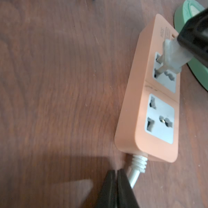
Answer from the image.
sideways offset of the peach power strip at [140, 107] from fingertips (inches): right: 0.7
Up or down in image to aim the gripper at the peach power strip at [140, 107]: up
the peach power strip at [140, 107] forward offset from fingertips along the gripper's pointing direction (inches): 0.7
